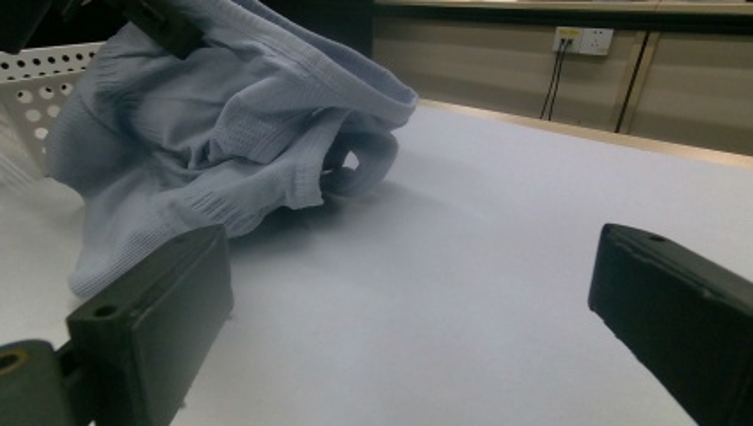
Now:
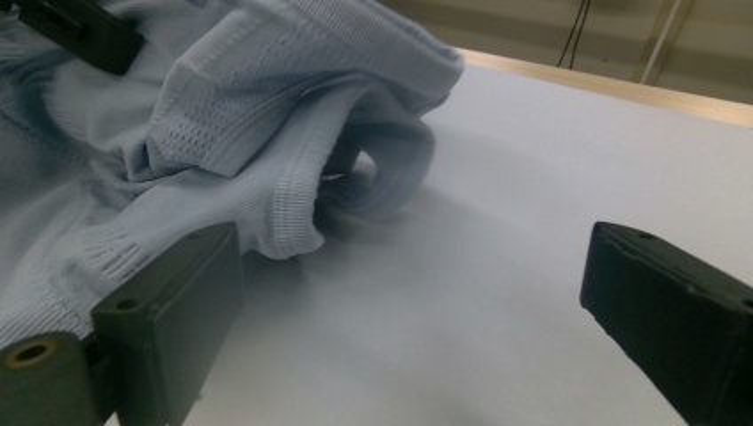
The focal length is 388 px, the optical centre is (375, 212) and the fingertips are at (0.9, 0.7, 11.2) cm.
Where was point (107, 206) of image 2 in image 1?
[170, 185]
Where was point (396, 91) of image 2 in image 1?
[373, 116]
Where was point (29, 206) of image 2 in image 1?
[111, 185]
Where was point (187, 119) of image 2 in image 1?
[240, 128]
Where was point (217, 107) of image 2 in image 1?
[260, 122]
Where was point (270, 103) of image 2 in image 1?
[292, 121]
